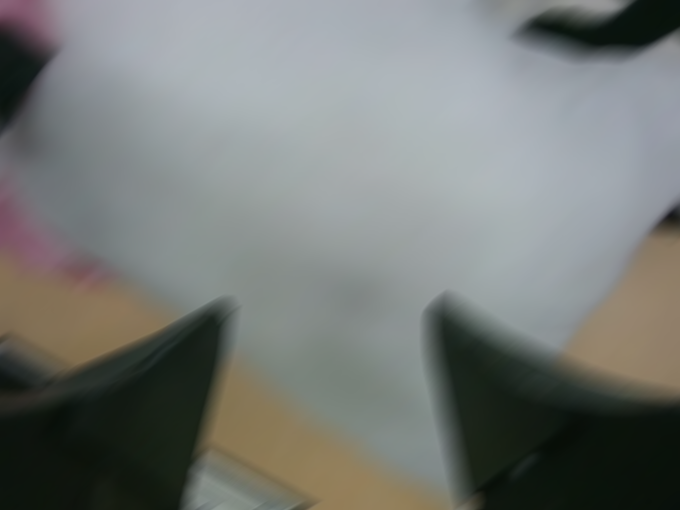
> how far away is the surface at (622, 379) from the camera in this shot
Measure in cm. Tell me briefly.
Maybe 34.7 centimeters.
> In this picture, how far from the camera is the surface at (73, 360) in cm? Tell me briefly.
Its depth is about 44.2 centimeters.
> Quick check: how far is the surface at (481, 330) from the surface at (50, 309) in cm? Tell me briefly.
Roughly 48.7 centimeters.
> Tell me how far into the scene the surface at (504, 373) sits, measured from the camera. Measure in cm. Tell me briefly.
It's 8.4 centimeters away.
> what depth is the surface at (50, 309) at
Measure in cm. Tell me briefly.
Roughly 44.7 centimeters from the viewpoint.
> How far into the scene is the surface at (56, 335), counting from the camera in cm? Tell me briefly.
Looks like 44.5 centimeters.
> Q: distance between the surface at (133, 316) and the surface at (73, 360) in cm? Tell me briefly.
Around 8.8 centimeters, point to point.
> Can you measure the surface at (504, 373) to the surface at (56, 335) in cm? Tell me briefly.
I get 49.9 centimeters.
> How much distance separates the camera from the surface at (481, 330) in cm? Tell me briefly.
Its depth is about 11.3 centimeters.
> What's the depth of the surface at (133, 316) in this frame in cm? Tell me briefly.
Looks like 43.0 centimeters.
